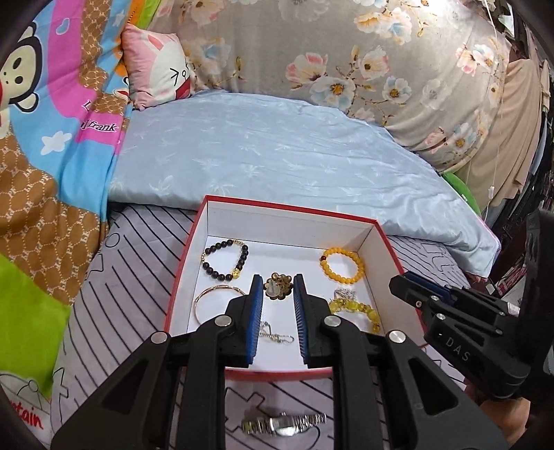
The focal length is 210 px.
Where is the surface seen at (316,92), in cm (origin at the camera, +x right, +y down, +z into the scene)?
(19.2, -63.7, 87.1)

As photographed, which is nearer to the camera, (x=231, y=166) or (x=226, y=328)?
(x=226, y=328)

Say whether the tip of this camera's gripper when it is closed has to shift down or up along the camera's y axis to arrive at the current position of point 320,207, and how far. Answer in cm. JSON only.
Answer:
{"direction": "up", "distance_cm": 6.1}

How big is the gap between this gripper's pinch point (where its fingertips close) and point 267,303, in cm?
10.1

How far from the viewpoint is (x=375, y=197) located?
15.29 inches

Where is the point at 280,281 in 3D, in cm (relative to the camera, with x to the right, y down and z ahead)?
(0.2, 3.5, 13.0)

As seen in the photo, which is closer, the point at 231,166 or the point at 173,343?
the point at 173,343

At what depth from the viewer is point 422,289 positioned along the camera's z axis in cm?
13.5

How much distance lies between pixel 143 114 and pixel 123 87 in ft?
0.396

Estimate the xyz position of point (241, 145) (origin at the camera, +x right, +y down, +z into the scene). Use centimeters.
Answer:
(-7.4, -16.6, 42.2)

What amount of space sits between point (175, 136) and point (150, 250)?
0.945ft

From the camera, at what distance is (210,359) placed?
0.173 ft

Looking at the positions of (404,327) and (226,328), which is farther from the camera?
(404,327)

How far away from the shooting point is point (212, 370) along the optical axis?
0.048 meters

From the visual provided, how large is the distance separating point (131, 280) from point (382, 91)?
118.7cm

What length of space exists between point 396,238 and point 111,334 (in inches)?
17.92

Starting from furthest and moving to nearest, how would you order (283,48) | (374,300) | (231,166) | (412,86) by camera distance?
(412,86) > (283,48) > (231,166) > (374,300)

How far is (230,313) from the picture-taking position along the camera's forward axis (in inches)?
3.32

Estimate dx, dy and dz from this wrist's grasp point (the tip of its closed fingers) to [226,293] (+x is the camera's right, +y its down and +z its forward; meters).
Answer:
(-0.054, 0.038, 0.086)

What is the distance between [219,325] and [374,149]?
32.56 inches

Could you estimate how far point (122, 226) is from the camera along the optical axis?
0.240 metres

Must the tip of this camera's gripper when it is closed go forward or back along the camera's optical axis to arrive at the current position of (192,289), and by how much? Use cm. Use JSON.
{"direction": "forward", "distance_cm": 6.6}

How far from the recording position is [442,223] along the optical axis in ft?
1.365

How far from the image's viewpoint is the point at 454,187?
0.819m

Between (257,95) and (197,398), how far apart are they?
1014 millimetres

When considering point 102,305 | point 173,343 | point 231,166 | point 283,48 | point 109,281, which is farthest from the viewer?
point 283,48

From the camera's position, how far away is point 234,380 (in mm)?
149
